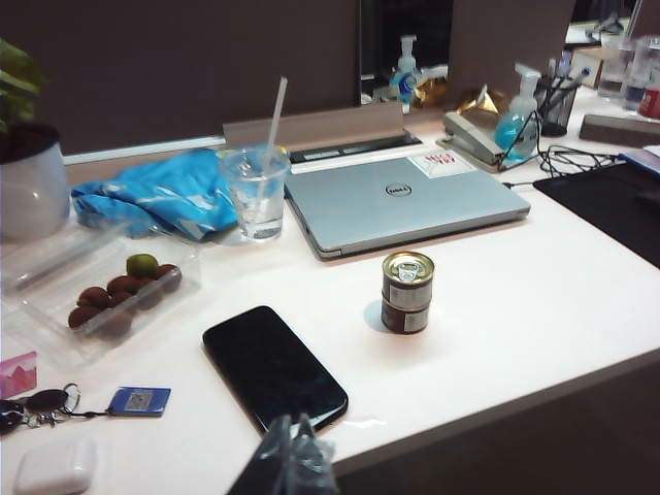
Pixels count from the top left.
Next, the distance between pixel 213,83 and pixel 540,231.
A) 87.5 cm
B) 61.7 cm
B
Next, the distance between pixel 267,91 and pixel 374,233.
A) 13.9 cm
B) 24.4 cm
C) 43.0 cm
C
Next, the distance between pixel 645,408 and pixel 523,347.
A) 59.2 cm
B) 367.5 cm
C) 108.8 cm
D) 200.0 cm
C
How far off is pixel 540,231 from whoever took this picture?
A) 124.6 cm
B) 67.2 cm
B
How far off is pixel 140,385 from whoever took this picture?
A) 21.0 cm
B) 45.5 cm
B
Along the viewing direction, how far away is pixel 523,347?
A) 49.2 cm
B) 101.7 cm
A
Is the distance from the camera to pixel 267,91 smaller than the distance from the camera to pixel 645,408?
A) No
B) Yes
B
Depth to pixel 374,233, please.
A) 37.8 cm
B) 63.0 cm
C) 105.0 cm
B
